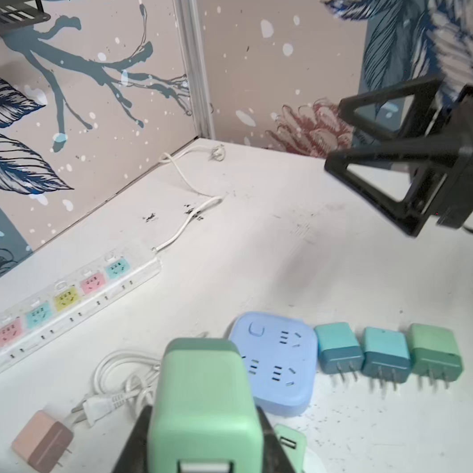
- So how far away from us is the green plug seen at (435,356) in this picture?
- Roughly 30.2 centimeters
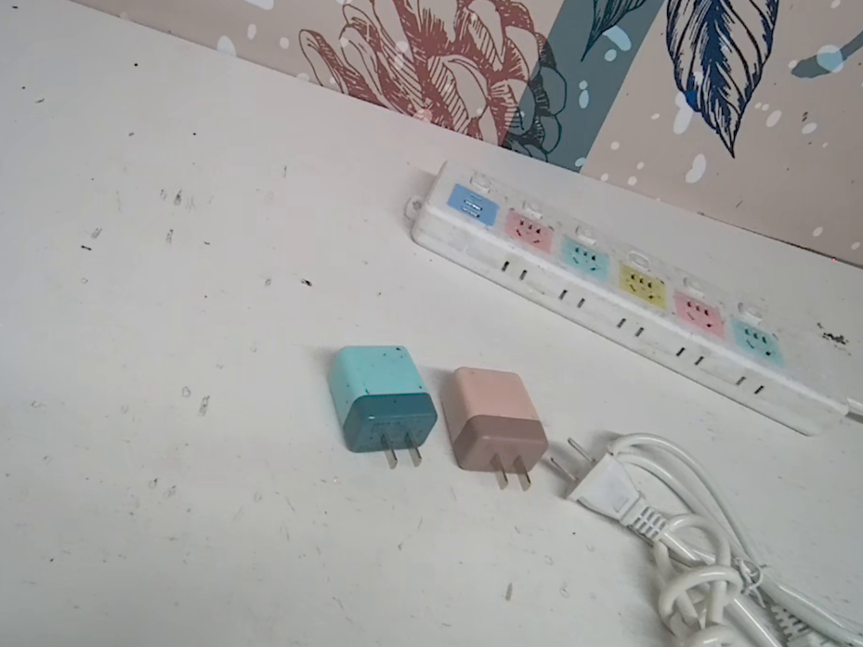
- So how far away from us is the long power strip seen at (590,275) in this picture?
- Roughly 42.0 centimeters
